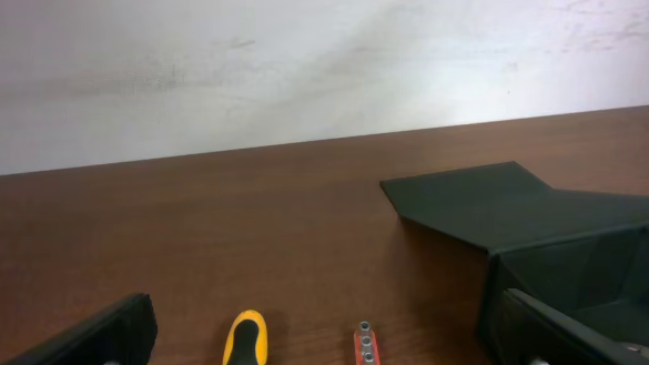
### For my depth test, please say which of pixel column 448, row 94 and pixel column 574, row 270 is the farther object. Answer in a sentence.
Between pixel column 448, row 94 and pixel column 574, row 270, the one lying at greater depth is pixel column 448, row 94.

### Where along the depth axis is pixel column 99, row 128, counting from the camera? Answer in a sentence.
Relative to the camera, pixel column 99, row 128 sits at a depth of 56.3 centimetres.

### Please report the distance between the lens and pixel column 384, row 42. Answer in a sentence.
Measured from the camera, pixel column 384, row 42 is 56.2 centimetres away.

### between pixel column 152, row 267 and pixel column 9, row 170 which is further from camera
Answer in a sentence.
Depth comparison of pixel column 152, row 267 and pixel column 9, row 170: the farther is pixel column 9, row 170.

